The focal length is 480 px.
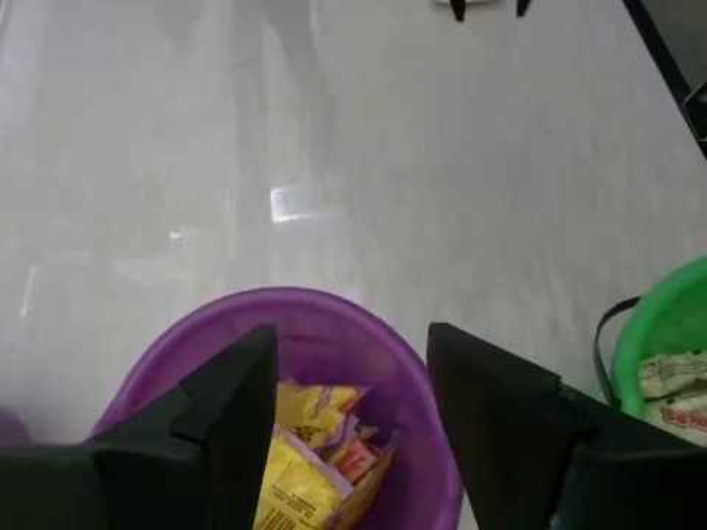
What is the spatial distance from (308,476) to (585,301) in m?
0.25

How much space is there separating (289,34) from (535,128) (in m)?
0.27

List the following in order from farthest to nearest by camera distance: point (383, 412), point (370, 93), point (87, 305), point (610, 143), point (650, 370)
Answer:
1. point (370, 93)
2. point (610, 143)
3. point (87, 305)
4. point (650, 370)
5. point (383, 412)

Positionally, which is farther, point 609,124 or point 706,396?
point 609,124

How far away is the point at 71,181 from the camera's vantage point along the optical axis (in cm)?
43.9

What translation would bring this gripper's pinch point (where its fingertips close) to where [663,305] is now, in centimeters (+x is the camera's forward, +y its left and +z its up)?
(12.2, -14.2, 0.1)

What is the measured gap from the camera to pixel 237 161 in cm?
43.9

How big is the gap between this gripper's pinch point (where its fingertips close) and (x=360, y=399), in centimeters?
18.7

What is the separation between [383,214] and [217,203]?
0.488 ft

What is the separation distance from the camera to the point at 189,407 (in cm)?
6.6

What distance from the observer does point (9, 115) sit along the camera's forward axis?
479mm

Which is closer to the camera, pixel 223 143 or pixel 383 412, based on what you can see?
pixel 383 412

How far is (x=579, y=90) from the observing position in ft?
1.47

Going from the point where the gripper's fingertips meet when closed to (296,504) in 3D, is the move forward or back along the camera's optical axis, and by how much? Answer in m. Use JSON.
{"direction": "forward", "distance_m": 0.126}

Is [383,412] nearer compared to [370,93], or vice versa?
[383,412]

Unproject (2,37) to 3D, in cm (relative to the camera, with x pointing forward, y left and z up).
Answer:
(52.9, 41.8, 27.2)

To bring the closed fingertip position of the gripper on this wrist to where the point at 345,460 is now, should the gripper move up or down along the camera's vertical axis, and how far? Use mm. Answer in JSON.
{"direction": "down", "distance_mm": 88}

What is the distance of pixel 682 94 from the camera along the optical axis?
0.44 meters

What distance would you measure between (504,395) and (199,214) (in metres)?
0.39

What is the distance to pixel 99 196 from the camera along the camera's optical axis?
0.43 meters

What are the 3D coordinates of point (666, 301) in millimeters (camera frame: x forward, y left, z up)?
(233, -144, -17)

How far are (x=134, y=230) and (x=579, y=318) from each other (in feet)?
1.22

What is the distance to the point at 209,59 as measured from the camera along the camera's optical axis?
1.619 feet

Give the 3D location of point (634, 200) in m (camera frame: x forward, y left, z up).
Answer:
(0.399, -0.222, 0.051)

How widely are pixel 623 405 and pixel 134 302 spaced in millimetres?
347

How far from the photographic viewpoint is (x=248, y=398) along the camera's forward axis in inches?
2.99

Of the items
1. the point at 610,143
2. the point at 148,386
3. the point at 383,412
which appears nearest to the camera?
the point at 148,386
